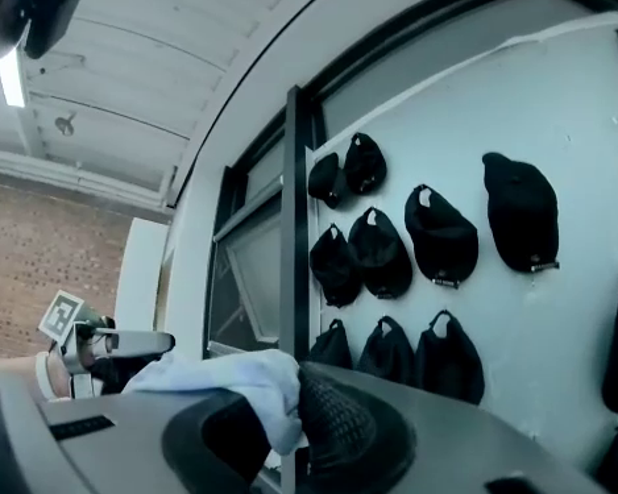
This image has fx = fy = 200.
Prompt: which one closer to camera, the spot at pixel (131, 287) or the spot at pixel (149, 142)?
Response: spot at pixel (131, 287)

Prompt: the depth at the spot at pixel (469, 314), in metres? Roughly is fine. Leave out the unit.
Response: 0.36

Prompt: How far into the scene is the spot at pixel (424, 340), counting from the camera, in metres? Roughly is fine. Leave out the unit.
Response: 0.36

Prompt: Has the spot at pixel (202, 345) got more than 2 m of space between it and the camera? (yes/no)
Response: No.

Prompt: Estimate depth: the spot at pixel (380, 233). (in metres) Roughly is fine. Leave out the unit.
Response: 0.52

